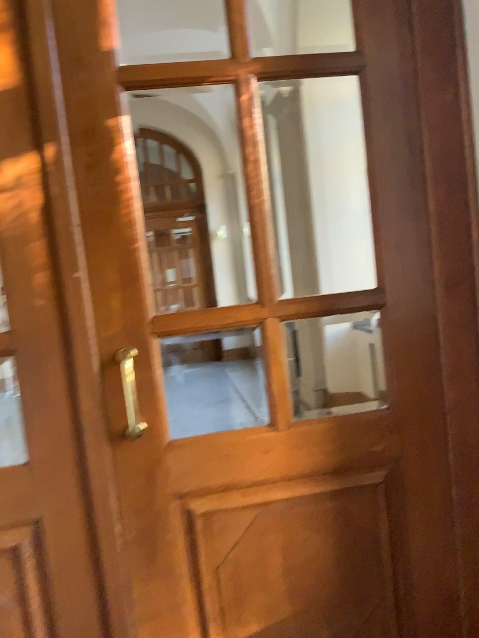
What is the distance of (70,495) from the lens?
1.50 m

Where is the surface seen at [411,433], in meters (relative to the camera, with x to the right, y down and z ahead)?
(0.54, 0.38, 1.65)

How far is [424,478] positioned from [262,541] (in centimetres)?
54

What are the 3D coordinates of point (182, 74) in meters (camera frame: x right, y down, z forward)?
(-0.16, -0.67, 1.50)

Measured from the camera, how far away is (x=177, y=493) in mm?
1566

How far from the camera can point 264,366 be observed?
1586 millimetres

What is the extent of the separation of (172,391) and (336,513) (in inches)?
25.1

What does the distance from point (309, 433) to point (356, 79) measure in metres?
1.07

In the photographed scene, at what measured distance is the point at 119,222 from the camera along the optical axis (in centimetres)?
149

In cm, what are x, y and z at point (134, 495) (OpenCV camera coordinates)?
(-30, 54, 154)

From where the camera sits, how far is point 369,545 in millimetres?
1668

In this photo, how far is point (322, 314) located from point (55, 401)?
815mm

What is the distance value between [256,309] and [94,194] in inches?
22.2

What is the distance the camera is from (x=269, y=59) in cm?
154

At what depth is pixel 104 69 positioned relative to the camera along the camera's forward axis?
4.78 feet

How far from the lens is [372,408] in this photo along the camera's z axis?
1.64 meters

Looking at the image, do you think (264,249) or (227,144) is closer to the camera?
(264,249)

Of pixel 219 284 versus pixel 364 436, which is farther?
pixel 219 284

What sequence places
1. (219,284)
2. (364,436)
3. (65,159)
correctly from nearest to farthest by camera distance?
(65,159) → (364,436) → (219,284)

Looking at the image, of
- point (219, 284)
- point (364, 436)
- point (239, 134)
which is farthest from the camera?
point (219, 284)

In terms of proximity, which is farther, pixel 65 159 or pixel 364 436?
pixel 364 436

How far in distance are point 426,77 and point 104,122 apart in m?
0.95

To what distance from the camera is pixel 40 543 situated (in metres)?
1.50
